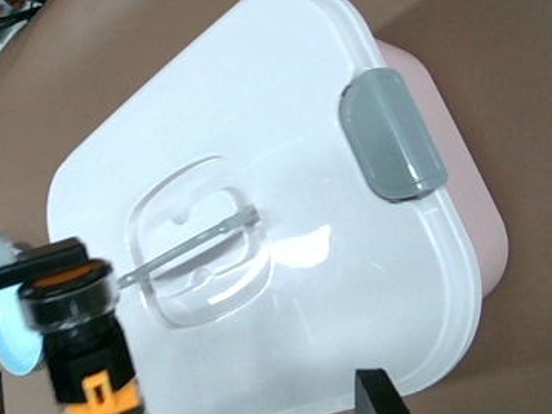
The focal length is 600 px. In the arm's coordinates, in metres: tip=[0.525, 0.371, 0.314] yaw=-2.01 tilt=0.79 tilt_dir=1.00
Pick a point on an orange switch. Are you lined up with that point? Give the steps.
Orange switch: at (93, 373)
Spot straight below the gripper: (433, 284)
Gap right in the picture ~ -0.065 m
Gap up in the picture ~ -0.019 m
Picture right, in the arm's axes = (cos(yaw), sin(yaw)) = (cos(-2.01), sin(-2.01)) = (-0.425, -0.905)
Picture up, in the arm's axes = (-sin(yaw), cos(yaw)) = (0.905, -0.425)
Move = gap right * picture right + gap up * picture up = -0.065 * (-0.425, -0.905) + (-0.019) * (0.905, -0.425) = (0.010, 0.067) m
New position = tip + move = (0.525, 0.371) + (0.010, 0.067) = (0.535, 0.438) m
Length of the move = sqrt(0.010**2 + 0.067**2) = 0.068 m
Lined up (within 0.02 m)? 0.068 >= 0.02, so no
